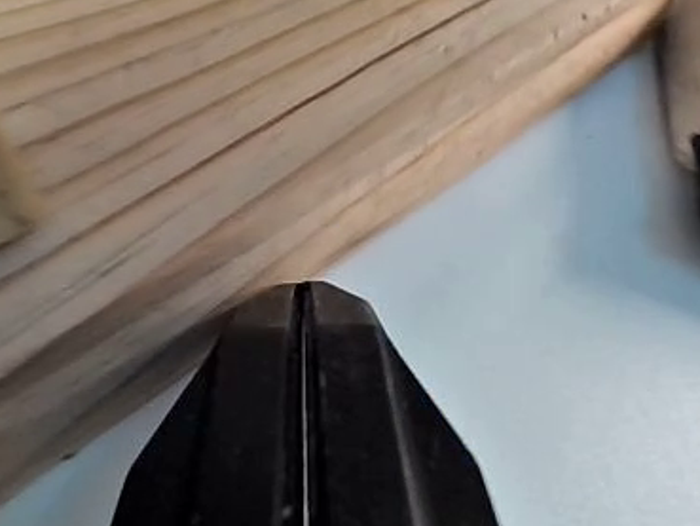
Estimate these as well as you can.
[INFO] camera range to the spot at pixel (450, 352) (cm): 10.6
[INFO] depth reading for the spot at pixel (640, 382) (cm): 10.7
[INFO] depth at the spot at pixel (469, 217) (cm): 12.9
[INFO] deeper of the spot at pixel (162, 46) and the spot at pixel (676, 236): spot at pixel (676, 236)
